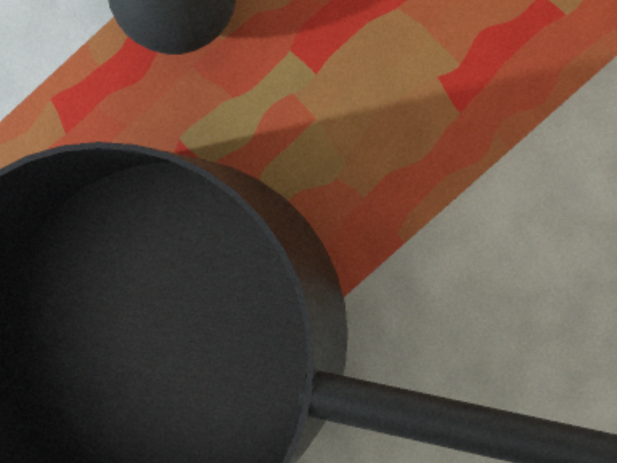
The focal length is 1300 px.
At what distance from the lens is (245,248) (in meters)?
0.712

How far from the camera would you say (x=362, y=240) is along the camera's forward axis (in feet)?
2.310

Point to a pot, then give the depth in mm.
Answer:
[156, 362], 723 mm

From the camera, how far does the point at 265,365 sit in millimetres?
711

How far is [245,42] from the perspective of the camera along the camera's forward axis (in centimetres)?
71.4

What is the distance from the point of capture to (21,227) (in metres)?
0.710

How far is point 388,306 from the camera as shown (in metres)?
0.703

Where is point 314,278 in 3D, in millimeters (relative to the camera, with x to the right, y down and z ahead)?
(3, 23, 632)

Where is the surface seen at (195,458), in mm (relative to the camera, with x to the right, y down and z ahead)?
(-61, 124, 720)

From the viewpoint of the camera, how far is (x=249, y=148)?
714 mm

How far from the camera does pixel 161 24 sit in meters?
0.661
